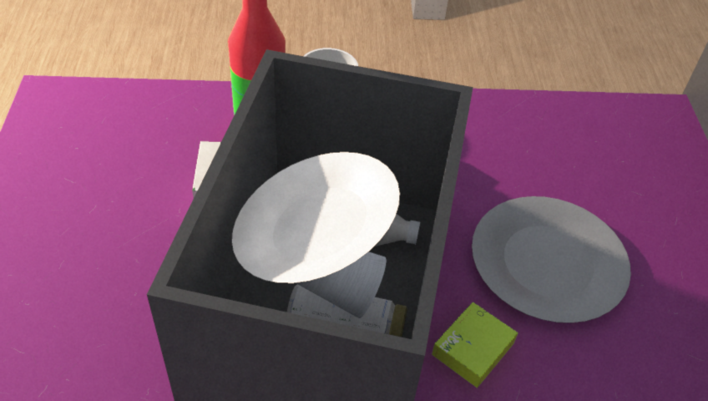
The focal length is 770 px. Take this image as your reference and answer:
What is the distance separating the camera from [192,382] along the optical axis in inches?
32.17

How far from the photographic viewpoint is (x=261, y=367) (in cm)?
75.9

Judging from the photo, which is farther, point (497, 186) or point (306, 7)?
point (306, 7)

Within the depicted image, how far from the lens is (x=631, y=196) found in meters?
1.124

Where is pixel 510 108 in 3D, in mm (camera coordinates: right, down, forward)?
(254, -149, 1241)

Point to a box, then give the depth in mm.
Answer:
(474,344), 913 mm

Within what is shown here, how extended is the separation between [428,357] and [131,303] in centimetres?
37.4

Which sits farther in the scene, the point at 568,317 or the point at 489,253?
the point at 489,253

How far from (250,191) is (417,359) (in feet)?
1.202

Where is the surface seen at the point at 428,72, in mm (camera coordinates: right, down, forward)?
(245, -421, 2516)

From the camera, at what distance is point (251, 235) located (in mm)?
836

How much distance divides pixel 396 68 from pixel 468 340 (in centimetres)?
171.0

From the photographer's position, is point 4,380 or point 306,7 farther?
point 306,7

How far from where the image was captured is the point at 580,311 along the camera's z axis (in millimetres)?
969

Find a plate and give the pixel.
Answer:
[316, 217]

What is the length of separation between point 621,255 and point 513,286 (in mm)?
163

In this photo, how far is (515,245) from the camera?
3.434ft

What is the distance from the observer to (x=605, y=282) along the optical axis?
3.295ft

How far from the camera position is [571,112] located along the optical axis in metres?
1.242
